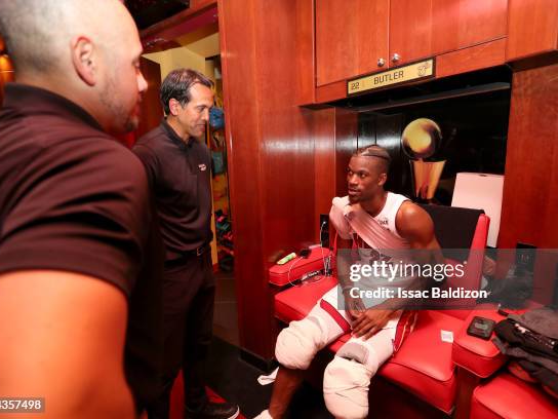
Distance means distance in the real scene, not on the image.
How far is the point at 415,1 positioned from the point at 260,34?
0.82 meters

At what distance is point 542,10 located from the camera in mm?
1124

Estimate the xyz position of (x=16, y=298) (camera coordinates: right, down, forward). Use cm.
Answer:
(-26, 9, 30)

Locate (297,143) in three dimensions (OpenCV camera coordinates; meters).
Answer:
(0.13, -0.46, 2.07)

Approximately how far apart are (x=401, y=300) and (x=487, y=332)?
386 millimetres

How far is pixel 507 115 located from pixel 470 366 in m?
1.33

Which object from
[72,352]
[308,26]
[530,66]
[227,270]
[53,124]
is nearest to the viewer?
[72,352]

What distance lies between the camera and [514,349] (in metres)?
1.06

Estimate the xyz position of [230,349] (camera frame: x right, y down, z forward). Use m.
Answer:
(-0.38, 1.08, 2.31)

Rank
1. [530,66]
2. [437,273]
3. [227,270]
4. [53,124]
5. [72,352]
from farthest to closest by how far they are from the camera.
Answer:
[227,270], [437,273], [530,66], [53,124], [72,352]

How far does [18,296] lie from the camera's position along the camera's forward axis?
0.30 meters

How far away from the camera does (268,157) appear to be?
73.2 inches

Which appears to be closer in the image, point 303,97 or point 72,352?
point 72,352

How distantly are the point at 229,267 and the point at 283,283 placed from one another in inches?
81.4

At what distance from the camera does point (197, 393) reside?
1.63m

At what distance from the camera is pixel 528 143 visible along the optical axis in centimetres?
132

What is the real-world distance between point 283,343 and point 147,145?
44.4 inches

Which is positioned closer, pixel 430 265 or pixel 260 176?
pixel 430 265

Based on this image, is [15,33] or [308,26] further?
[308,26]

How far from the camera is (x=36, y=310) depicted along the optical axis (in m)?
0.30

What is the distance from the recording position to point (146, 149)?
1.33 metres

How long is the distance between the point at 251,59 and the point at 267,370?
1.97 meters

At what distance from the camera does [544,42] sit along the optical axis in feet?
3.70
